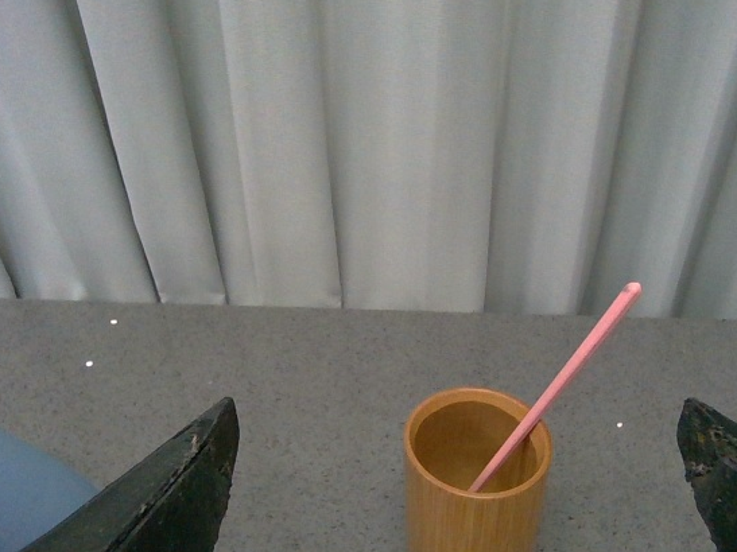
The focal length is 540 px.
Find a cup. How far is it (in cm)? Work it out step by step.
Position in the image: (470, 537)
Opposite edges: (407, 498), (542, 498)
Apparent size = 542 - 407 = 135 px
Real size ≈ 7.3 cm
Depth = focal length × real size / apparent size = 540 × 7.3 / 135 = 29.2 cm
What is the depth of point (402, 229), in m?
0.597
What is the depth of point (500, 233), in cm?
63.1
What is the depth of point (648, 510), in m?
0.405
